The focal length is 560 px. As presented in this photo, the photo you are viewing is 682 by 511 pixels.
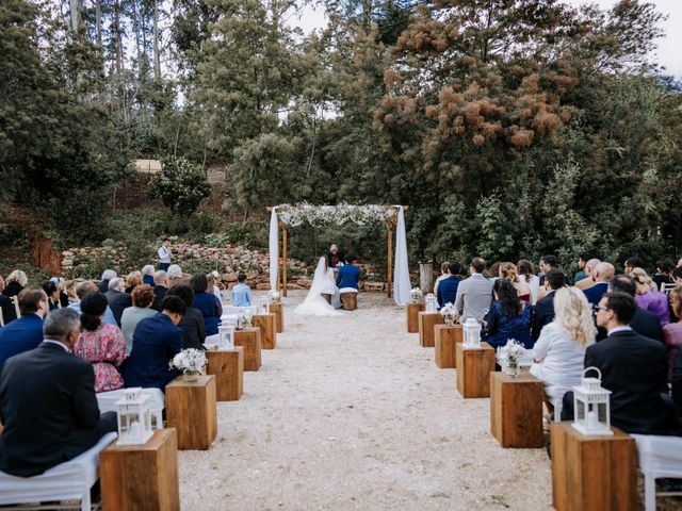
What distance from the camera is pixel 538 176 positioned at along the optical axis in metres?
15.1

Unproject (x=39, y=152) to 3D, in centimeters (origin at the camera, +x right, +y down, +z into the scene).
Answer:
(-861, -294, 1596)

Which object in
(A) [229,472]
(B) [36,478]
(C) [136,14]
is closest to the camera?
(B) [36,478]

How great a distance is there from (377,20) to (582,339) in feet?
66.1

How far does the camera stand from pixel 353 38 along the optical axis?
66.6 ft

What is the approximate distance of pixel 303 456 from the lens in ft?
14.9

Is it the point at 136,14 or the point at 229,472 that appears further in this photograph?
the point at 136,14

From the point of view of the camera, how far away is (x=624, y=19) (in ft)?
65.5

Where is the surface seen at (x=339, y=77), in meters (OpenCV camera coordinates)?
(-0.06, -6.24, 19.52)

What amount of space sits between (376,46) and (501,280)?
14375mm

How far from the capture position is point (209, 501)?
375 centimetres

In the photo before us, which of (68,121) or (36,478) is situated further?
(68,121)

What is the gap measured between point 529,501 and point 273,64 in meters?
19.3

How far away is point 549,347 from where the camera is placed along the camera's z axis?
14.8 feet

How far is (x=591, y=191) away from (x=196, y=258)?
1221 centimetres

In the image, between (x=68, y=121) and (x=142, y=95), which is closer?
(x=68, y=121)

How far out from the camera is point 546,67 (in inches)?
644

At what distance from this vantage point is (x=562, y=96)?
56.0 ft

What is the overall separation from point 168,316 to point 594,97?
16.7 metres

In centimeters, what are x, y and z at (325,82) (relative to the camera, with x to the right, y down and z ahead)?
(-55, -611, 1970)

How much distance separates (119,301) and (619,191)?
13972 millimetres

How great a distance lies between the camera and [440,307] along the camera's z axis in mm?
9414

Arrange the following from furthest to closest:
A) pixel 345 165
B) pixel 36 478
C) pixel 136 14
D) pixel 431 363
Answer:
pixel 136 14
pixel 345 165
pixel 431 363
pixel 36 478
